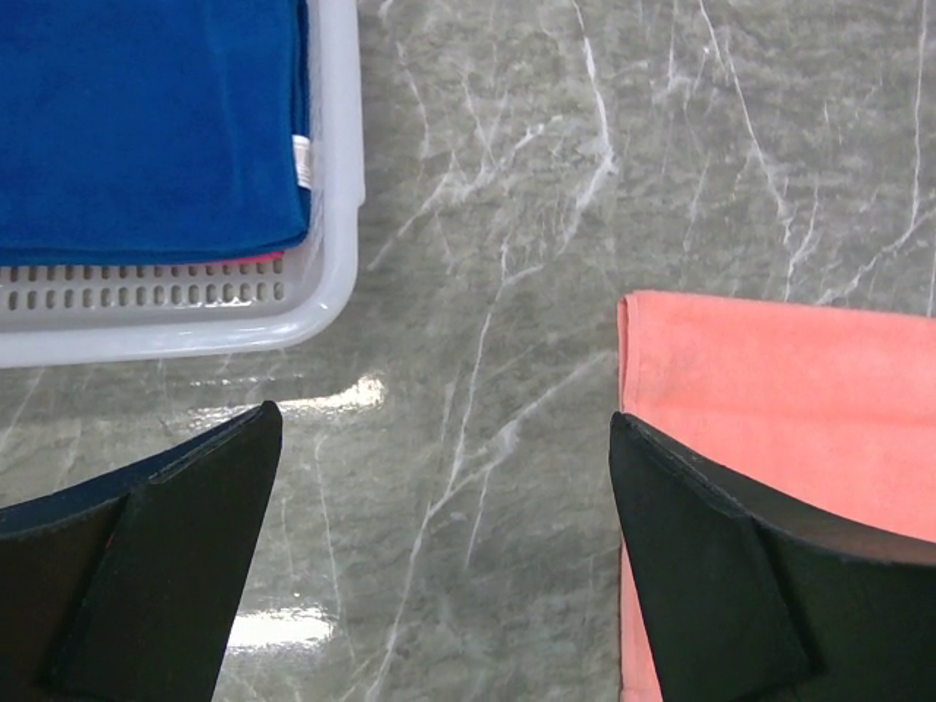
sideways move to the white label ... 79 mm to the left
approach-axis distance from the gripper tips to the royal blue towel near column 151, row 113 ... 194 mm
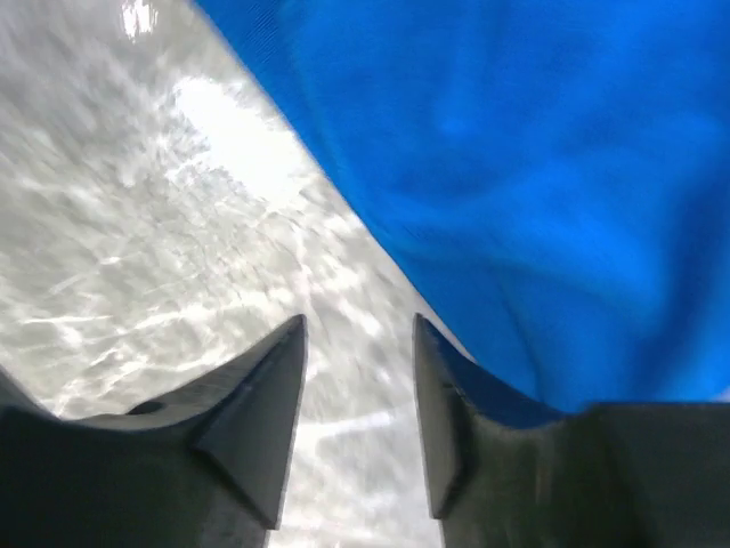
sideways move to the royal blue towel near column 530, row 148 ... 72 mm to the right
approach-axis distance from the gripper tips to the royal blue towel ... 82 mm
